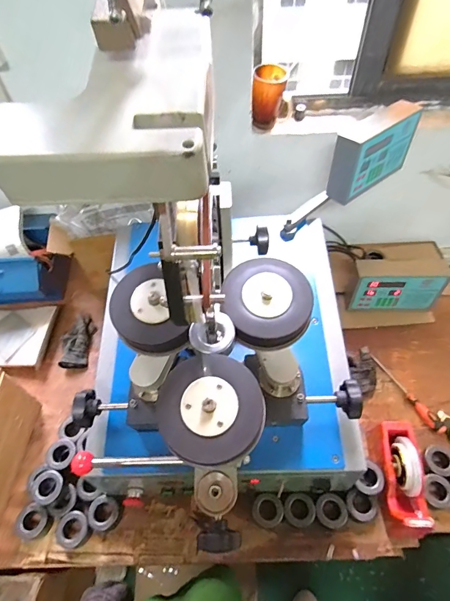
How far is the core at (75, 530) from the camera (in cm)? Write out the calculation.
Edge pixels: (73, 510), (73, 550)
Actual size across the line of sight ≈ 7.9 cm
Apparent size = 550 - 510 = 40 px
Focal length ≈ 360 px
Depth = focal length × actual size / apparent size = 360 × 7.9 / 40 = 71.1 cm
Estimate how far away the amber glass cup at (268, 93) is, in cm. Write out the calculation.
Edge pixels: (274, 64), (257, 130)
Actual size across the line of sight ≈ 15.9 cm
Apparent size = √((274 - 257)² + (130 - 64)²) = 68 px
Depth = focal length × actual size / apparent size = 360 × 15.9 / 68 = 84.2 cm
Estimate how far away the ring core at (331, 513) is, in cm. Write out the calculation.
Edge pixels: (331, 492), (331, 530)
Actual size across the line of sight ≈ 7.4 cm
Apparent size = 530 - 492 = 38 px
Depth = focal length × actual size / apparent size = 360 × 7.4 / 38 = 70.1 cm
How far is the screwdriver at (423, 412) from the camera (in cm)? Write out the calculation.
Edge pixels: (369, 355), (449, 419)
Actual size across the line of sight ≈ 24.5 cm
Apparent size = √((449 - 369)² + (419 - 355)²) = 102 px
Depth = focal length × actual size / apparent size = 360 × 24.5 / 102 = 86.5 cm
